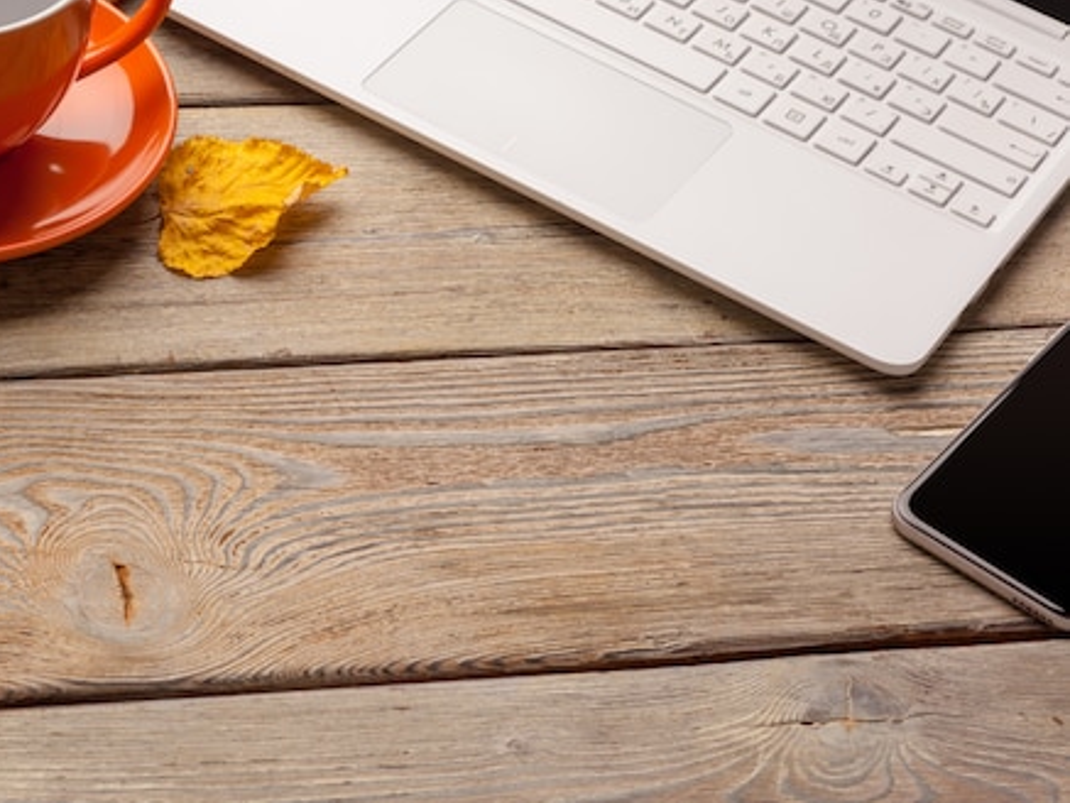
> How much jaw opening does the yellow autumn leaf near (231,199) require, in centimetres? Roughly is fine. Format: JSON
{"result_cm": 4}
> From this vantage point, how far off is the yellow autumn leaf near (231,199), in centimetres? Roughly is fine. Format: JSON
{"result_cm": 84}
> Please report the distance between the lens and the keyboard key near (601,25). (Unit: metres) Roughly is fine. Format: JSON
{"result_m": 0.90}
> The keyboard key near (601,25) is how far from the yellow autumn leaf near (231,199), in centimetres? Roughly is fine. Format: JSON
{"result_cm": 15}
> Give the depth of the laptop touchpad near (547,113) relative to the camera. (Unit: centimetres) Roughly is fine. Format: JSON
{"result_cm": 87}
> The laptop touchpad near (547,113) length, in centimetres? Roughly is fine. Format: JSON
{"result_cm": 10}
